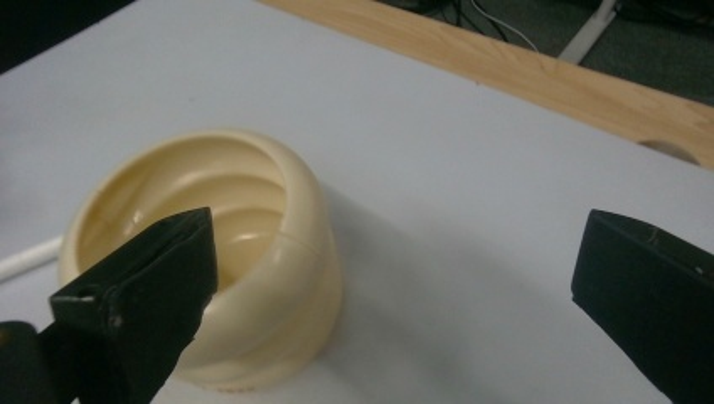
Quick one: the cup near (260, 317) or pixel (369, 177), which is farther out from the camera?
Pixel (369, 177).

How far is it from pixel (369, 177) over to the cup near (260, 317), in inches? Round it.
Approximately 6 inches.

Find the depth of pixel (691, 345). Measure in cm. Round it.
Approximately 6 centimeters.

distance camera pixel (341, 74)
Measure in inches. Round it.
Approximately 13 inches.

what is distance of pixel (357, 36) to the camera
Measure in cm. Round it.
Approximately 39 centimeters.

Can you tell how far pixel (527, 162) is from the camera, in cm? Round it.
Approximately 26 centimeters.

